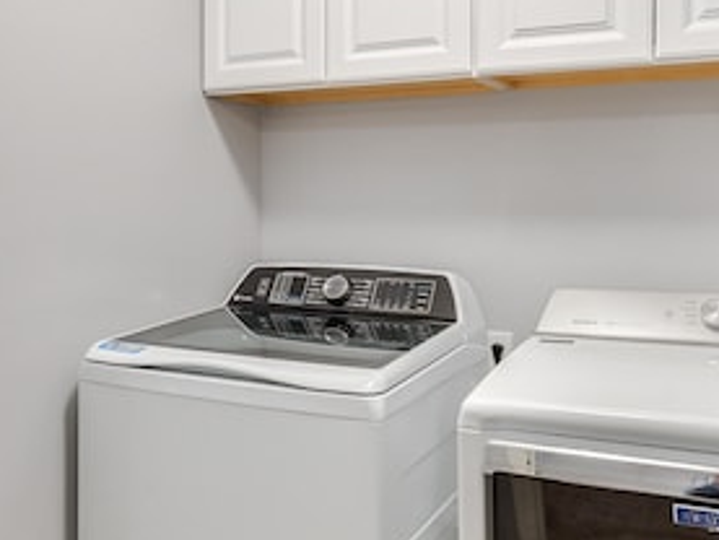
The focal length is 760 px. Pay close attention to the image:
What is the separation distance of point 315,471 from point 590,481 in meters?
0.47

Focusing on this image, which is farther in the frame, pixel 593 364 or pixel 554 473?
pixel 593 364

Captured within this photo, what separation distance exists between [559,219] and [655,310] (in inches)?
13.6

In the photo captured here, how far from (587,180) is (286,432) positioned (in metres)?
1.03

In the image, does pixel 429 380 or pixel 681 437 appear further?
pixel 429 380

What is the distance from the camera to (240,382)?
147cm

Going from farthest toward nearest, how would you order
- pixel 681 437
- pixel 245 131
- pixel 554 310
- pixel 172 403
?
pixel 245 131
pixel 554 310
pixel 172 403
pixel 681 437

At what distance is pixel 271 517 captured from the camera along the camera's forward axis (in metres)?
1.45

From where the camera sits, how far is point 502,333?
204 centimetres

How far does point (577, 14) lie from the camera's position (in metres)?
1.60

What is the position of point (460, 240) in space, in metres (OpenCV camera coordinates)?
(0.27, -0.09, 2.08)

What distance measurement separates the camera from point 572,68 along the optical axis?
1.63 metres

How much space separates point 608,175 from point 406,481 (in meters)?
0.95

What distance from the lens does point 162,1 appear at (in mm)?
1789

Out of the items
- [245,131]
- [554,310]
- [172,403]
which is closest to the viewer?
[172,403]

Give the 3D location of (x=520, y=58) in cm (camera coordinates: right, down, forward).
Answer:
(35, -47, 165)

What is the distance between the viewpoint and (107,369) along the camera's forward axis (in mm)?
1561

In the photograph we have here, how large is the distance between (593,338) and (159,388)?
970mm

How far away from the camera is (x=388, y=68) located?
176 centimetres

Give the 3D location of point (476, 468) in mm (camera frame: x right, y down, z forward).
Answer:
(191, 327, 1332)

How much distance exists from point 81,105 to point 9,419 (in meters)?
0.66

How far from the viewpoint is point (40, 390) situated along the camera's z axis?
1.53 m

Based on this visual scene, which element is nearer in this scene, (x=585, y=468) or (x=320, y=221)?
(x=585, y=468)
